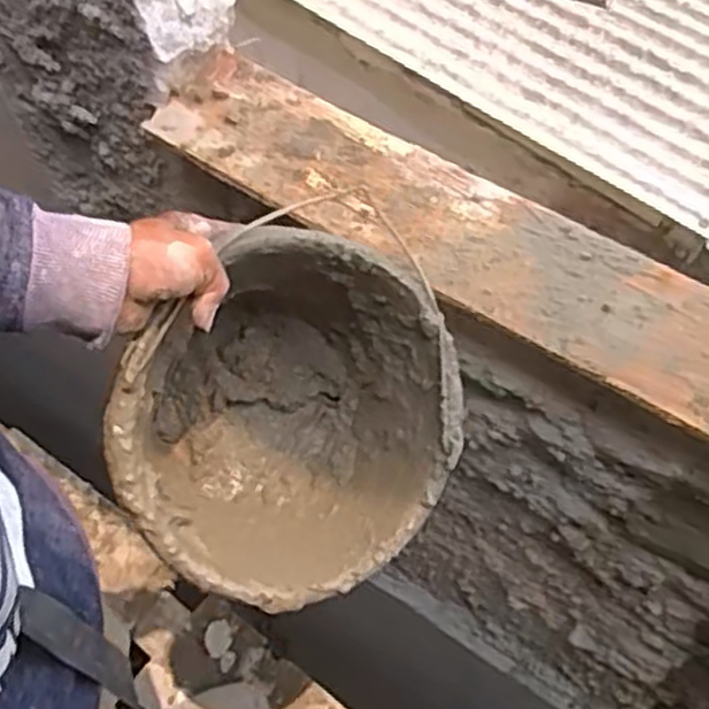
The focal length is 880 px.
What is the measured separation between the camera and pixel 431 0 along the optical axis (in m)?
2.193

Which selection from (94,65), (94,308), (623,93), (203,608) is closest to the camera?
(94,308)

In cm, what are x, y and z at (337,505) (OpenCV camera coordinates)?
(-1.3, 11.7, 67.5)

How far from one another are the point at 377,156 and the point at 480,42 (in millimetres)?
1553

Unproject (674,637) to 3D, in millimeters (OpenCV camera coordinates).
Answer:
(337, 298, 929)

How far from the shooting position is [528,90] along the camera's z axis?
6.822ft

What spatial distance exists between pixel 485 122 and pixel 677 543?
1499 mm

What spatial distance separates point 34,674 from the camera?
1.578 feet

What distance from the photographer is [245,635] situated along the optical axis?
4.171ft

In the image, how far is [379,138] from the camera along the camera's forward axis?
75.4 centimetres

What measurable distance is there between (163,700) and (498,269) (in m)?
0.833

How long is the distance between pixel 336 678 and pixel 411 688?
5.09 inches

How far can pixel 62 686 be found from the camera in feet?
1.617

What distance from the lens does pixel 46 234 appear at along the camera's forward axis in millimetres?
485

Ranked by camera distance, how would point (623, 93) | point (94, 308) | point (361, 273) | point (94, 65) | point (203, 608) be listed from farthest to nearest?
point (623, 93)
point (203, 608)
point (94, 65)
point (361, 273)
point (94, 308)

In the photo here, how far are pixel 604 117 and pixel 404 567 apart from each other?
1.225 meters

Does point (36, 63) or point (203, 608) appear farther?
point (203, 608)

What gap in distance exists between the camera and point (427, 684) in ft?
4.896

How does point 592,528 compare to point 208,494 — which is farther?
point 592,528

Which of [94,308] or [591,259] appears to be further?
[591,259]

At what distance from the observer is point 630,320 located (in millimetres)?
656

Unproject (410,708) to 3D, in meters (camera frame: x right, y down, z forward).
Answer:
(0.093, 0.592, 1.464)

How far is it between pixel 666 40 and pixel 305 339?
177.1 centimetres
